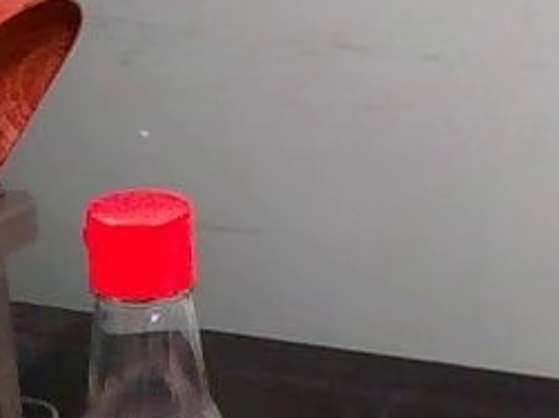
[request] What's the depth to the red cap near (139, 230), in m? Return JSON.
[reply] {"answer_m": 0.22}
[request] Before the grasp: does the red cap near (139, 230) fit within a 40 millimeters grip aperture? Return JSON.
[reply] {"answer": true}
